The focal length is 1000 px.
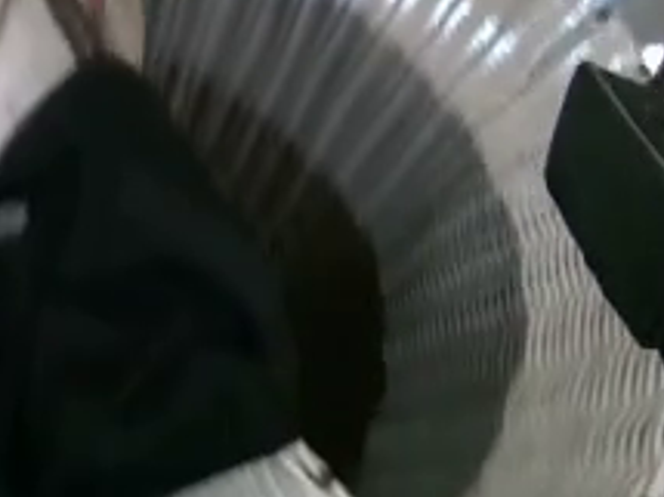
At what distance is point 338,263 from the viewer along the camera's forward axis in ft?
2.804

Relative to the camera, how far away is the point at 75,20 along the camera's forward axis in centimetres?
37.5

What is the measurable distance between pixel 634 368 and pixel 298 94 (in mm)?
362

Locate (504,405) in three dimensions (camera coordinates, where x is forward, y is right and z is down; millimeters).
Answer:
(644, 98, 91)

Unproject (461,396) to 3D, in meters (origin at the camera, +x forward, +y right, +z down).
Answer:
(0.692, 0.079, 0.093)

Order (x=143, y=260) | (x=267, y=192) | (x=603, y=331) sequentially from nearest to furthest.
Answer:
(x=143, y=260), (x=603, y=331), (x=267, y=192)

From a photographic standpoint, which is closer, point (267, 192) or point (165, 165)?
point (165, 165)

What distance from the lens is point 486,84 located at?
0.676 metres

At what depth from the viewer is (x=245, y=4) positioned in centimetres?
77.5

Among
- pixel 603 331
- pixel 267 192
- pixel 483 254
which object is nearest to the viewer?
pixel 603 331

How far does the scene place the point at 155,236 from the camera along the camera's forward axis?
0.357 metres

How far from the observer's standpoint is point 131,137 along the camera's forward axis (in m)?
0.358

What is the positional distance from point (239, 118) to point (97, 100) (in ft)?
1.647

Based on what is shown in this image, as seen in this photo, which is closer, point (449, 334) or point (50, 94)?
point (50, 94)

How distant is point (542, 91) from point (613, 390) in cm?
18.6

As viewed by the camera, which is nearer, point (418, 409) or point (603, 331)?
point (603, 331)

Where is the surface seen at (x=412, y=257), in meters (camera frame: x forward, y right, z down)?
(0.791, 0.056, 0.005)

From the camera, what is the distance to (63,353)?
15.17 inches

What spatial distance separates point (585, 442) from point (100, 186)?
1.017 ft

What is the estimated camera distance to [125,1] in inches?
19.10

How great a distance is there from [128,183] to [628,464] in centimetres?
28.6

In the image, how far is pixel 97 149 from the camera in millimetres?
353

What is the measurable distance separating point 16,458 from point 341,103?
1.457 ft
